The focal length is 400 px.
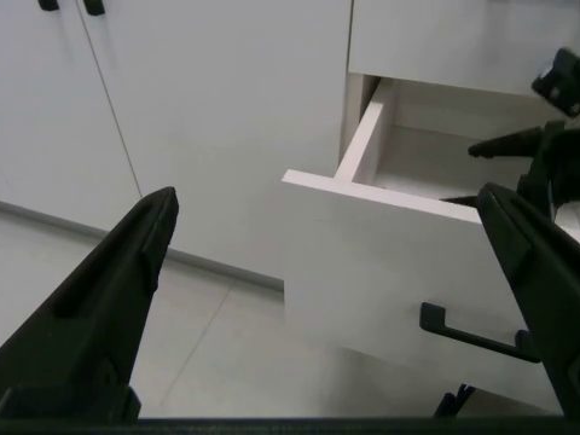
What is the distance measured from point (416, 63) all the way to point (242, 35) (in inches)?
8.55

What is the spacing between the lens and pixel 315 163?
1.902 ft

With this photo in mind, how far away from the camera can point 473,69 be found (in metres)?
0.435

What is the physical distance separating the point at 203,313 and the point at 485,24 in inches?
28.62

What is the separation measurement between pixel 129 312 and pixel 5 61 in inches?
31.09

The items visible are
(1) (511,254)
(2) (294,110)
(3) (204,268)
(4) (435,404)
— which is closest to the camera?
(1) (511,254)

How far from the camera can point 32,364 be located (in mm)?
69

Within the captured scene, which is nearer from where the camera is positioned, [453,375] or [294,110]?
[453,375]

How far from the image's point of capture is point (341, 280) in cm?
34.7

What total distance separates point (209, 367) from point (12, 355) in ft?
2.541

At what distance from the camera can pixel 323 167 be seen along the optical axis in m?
0.579

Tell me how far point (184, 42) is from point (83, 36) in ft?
0.562

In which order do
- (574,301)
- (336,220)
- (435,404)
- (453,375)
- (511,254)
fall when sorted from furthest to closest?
(435,404) → (453,375) → (336,220) → (511,254) → (574,301)

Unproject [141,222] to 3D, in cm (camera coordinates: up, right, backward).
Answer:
(-0.2, -4.1, -10.9)

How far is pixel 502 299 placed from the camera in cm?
29.3

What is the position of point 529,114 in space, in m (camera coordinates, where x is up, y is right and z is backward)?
(0.163, 0.377, -0.611)

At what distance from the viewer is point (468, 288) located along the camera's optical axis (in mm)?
298

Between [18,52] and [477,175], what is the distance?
30.15 inches

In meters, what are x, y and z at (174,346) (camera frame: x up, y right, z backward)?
(-0.266, -0.239, -0.819)

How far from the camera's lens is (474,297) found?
0.994ft

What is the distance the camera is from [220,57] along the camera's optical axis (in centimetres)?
52.9

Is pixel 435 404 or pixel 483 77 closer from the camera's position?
pixel 483 77
